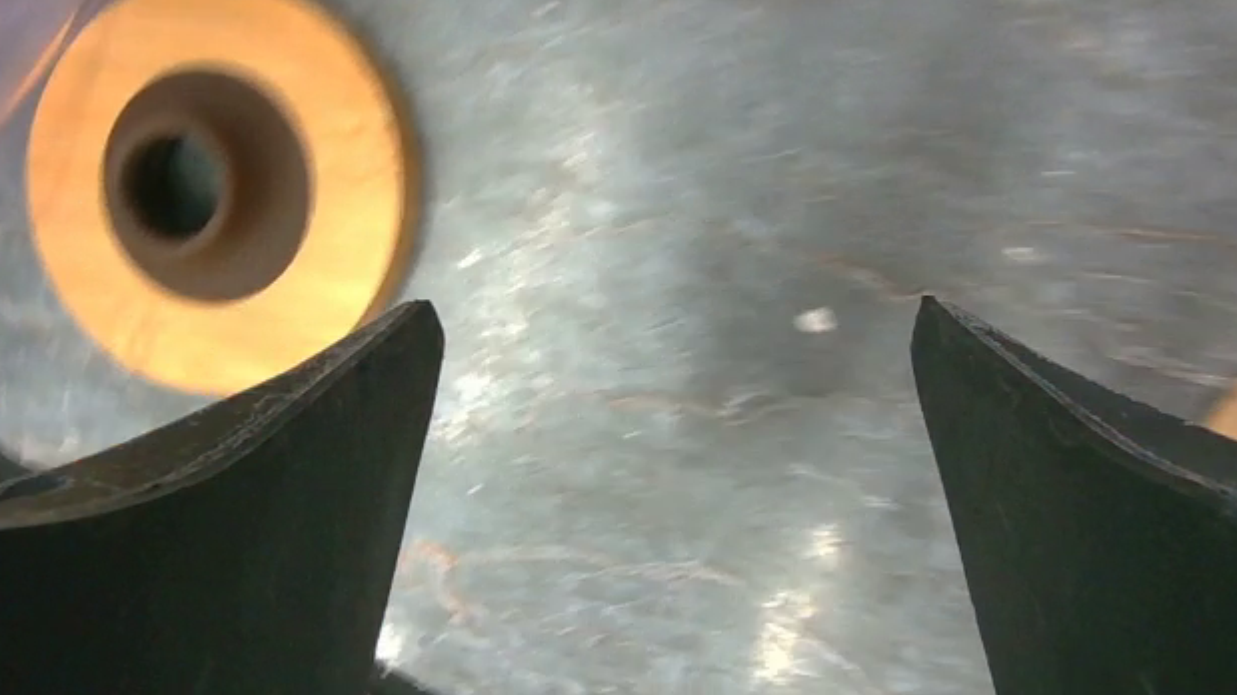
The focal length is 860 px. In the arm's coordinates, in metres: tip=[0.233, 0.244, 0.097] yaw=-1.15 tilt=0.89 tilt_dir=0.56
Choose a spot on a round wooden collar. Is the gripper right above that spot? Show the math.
Round wooden collar: pixel (220, 164)
Going straight down, the gripper lands at: (732, 283)
Offset right in the image ~ -0.138 m
Offset up in the image ~ 0.034 m
Image right, in the arm's axes = (cos(yaw), sin(yaw)) = (cos(-1.15), sin(-1.15)) = (0.408, -0.913)
Image up, in the arm's axes = (-sin(yaw), cos(yaw)) = (0.913, 0.408)
Move = offset right * image right + offset up * image up = -0.138 * (0.408, -0.913) + 0.034 * (0.913, 0.408) = (-0.025, 0.140) m
New position = tip + move = (0.233, 0.244) + (-0.025, 0.140) = (0.208, 0.384) m
Distance to move = sqrt((-0.025)**2 + 0.140**2) = 0.142 m
Lined up (within 0.02 m)? 0.142 >= 0.02, so no
